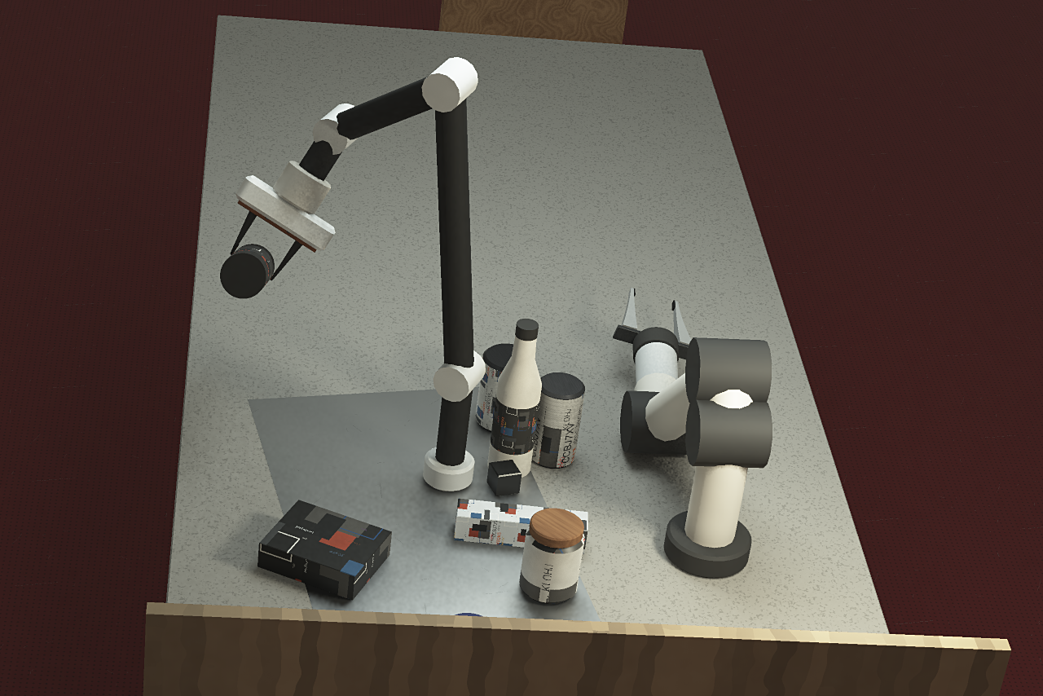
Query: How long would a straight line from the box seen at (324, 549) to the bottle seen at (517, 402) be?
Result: 0.4 m
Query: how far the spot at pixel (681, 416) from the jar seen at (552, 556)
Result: 0.3 m
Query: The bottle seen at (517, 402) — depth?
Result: 3.2 m
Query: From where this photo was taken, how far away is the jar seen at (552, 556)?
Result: 3.0 m
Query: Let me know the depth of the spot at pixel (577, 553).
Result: 3.0 m
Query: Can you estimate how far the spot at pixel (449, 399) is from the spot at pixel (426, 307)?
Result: 0.5 m
